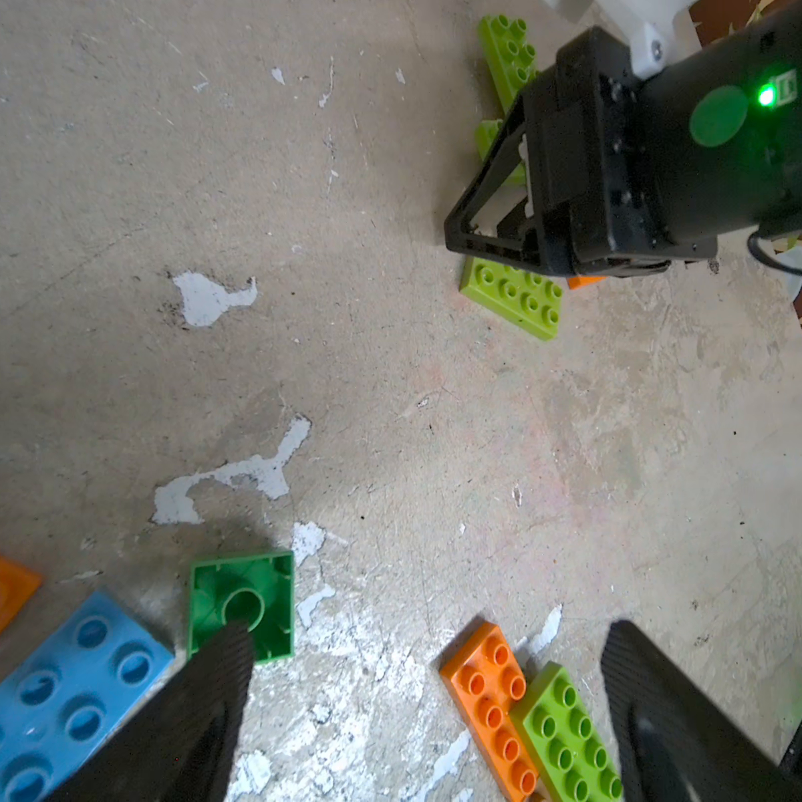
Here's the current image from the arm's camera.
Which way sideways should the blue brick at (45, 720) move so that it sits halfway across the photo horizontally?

right

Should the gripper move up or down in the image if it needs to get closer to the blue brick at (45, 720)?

down

